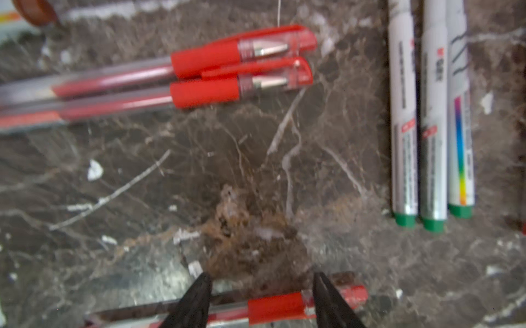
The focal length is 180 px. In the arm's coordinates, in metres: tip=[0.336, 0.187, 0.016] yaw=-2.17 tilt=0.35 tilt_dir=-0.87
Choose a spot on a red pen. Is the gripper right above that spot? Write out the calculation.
Red pen: pixel (285, 41)
Where the gripper would land: (258, 260)
Error right in the image ≈ 0.013 m
Error up in the image ≈ 0.105 m
Image right, in the arm's axes = (cos(yaw), sin(yaw)) = (cos(-2.17), sin(-2.17)) = (-0.564, -0.826)
Image up, in the arm's axes = (-sin(yaw), cos(yaw)) = (0.826, -0.564)
Move = error right * image right + error up * image up = 0.013 * (-0.564, -0.826) + 0.105 * (0.826, -0.564) = (0.079, -0.070) m
Target = tip + move = (0.336, 0.187) + (0.079, -0.070) = (0.415, 0.117) m
Length of the move = sqrt(0.079^2 + (-0.070)^2) = 0.106 m
Lined up (within 0.02 m)? 0.106 >= 0.02, so no
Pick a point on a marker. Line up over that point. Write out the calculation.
Marker: pixel (400, 18)
Where the gripper would land: (258, 260)
Error right in the image ≈ 0.070 m
Error up in the image ≈ 0.117 m
Image right, in the arm's axes = (cos(yaw), sin(yaw)) = (cos(-2.17), sin(-2.17)) = (-0.564, -0.826)
Image up, in the arm's axes = (-sin(yaw), cos(yaw)) = (0.826, -0.564)
Move = error right * image right + error up * image up = 0.070 * (-0.564, -0.826) + 0.117 * (0.826, -0.564) = (0.057, -0.124) m
Target = tip + move = (0.336, 0.187) + (0.057, -0.124) = (0.393, 0.063) m
Length of the move = sqrt(0.057^2 + (-0.124)^2) = 0.136 m
Lined up already (within 0.02 m)? 0.136 >= 0.02, so no
